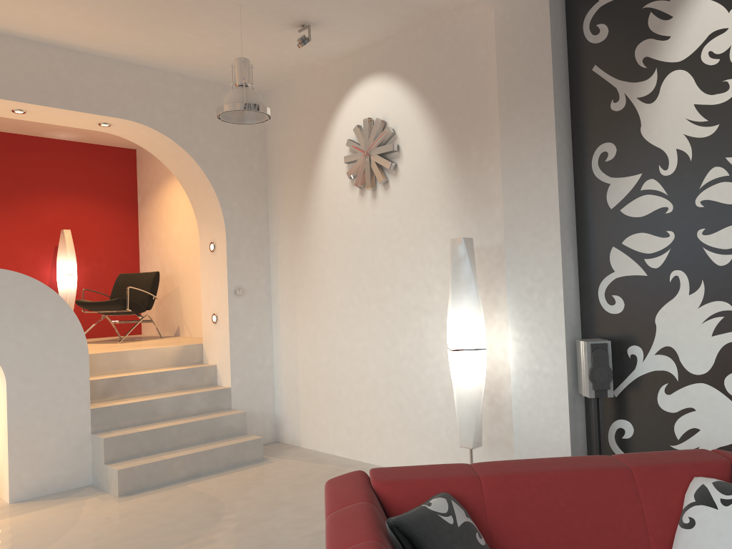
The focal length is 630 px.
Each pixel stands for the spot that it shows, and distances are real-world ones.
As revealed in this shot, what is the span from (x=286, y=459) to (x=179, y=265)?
316 centimetres

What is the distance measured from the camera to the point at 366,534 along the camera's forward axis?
1.97 meters

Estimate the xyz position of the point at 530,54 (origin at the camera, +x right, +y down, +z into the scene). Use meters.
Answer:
(1.04, -1.38, 3.99)

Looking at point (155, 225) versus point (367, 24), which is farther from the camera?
point (155, 225)

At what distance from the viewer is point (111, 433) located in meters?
5.07

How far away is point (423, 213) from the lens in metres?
4.90

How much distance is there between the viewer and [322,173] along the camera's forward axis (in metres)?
5.77

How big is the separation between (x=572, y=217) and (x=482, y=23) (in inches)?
62.4

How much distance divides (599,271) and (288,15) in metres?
2.85

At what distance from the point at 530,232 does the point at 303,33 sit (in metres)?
2.44

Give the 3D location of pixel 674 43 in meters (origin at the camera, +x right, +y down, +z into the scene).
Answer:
(1.73, -1.29, 3.56)

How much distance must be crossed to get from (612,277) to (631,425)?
882 millimetres

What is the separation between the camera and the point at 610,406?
12.6 ft

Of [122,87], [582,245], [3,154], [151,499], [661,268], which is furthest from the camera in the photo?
[3,154]

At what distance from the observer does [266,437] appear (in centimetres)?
623

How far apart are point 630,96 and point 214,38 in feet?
10.3

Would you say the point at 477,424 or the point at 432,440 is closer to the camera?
the point at 477,424

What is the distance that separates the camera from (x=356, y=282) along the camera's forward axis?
546cm

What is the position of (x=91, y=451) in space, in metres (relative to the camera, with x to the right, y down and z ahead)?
(-2.20, 1.42, 5.08)

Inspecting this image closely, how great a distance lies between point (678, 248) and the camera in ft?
11.7

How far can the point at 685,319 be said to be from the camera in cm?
353

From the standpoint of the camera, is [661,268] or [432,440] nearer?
[661,268]

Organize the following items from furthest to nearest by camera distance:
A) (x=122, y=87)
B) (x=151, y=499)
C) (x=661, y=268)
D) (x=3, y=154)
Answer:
(x=3, y=154)
(x=122, y=87)
(x=151, y=499)
(x=661, y=268)
